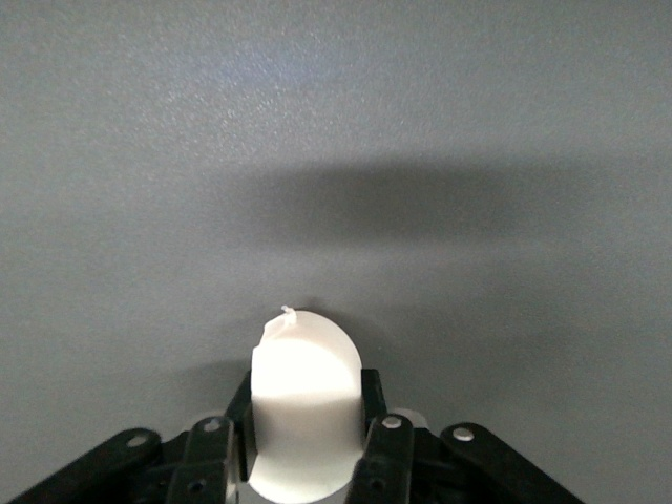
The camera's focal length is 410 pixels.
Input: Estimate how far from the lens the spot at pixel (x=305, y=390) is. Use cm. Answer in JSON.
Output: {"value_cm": 13.8}
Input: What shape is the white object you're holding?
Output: It is a rounded, elongated shape with a domed top, like a capsule or an egg.
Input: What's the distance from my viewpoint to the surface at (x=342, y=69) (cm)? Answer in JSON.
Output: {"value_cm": 13.9}
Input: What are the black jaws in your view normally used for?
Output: They are used for grasping and holding objects.
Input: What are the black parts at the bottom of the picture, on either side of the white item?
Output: They are the jaws of your gripper.
